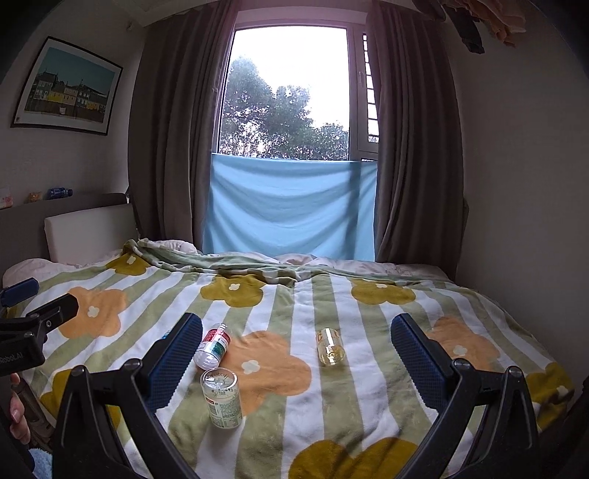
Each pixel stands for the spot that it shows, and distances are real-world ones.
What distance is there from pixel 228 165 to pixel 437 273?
136.0 cm

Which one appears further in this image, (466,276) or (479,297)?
(466,276)

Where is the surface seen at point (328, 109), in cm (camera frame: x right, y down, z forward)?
(21.6, -91.2, 123.3)

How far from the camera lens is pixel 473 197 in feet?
3.133

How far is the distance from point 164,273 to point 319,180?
985mm

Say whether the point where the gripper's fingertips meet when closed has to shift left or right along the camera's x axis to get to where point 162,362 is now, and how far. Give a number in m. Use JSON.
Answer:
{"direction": "left", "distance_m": 0.052}

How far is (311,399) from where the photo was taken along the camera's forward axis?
1.228 ft

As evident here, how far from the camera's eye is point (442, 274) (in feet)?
3.380

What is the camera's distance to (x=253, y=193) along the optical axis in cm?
132.8

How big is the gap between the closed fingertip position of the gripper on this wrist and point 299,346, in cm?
46.6

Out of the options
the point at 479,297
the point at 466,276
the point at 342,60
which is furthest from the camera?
the point at 342,60

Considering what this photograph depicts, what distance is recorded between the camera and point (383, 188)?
1.153 m

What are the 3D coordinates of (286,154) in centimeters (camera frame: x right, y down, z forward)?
(-5.1, -60.2, 131.6)

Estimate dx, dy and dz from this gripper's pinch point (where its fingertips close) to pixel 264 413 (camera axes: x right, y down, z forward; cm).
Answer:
(-5.7, 26.2, 21.0)

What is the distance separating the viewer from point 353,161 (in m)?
1.273

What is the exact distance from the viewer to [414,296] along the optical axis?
0.720 m

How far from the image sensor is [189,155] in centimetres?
107.6

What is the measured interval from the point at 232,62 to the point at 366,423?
192.1 cm

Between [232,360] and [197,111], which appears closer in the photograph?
[232,360]

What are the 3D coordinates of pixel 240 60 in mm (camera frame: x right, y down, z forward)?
(-377, -1331, 1127)

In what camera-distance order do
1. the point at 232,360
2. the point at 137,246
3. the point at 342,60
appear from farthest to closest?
the point at 342,60 > the point at 137,246 > the point at 232,360

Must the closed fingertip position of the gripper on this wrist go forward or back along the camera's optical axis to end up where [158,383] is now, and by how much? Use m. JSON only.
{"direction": "back", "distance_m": 0.066}

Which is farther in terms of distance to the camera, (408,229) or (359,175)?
(359,175)

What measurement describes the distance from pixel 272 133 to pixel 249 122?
17.4 centimetres

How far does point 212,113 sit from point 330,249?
109.8 cm

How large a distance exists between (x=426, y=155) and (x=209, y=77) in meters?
1.335

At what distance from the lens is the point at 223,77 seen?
1.055 metres
